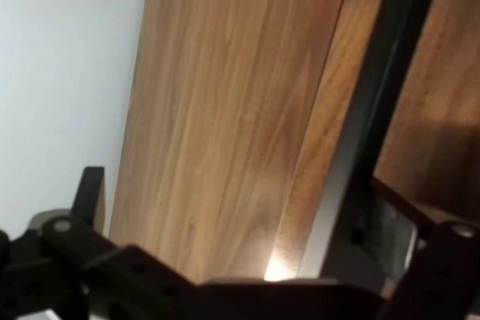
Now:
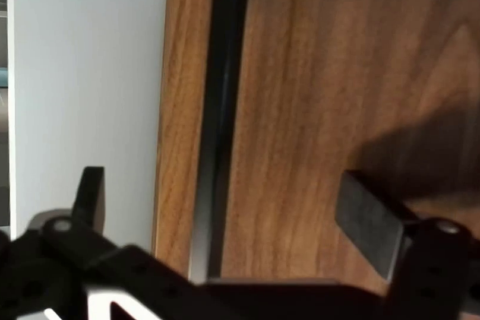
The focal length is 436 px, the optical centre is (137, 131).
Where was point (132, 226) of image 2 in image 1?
hidden
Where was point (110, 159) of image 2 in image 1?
[75, 98]
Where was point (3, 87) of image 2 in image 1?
hidden
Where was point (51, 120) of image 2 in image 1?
[6, 41]
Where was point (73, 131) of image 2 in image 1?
[33, 58]
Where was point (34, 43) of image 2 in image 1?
out of view
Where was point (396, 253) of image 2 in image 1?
on the gripper
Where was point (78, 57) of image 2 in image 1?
out of view
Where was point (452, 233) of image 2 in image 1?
on the gripper
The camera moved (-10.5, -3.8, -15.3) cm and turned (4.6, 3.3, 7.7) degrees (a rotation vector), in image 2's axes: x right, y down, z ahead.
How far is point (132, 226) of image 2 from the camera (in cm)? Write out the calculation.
Same point in image 1: hidden, so can't triangulate
Depth ≈ 100.6 cm
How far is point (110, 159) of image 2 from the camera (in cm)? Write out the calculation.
Same point in image 1: (75, 98)
Lens distortion: small
With the camera's turn undone = (75, 98) rotated by (-4.6, -3.3, -7.7) degrees = (48, 143)
Parallax in x = 48 − 110 = -62 px
Pixels from centre = 48 − 137 = -89 px
Depth = (focal length × move right − pixels from centre × move ahead) / parallax = (436 × (-10.5) − (-89) × (-15.3)) / (-62) = (-4578 − 1361.7) / (-62) = -5939.7 / (-62) = 95.8 cm
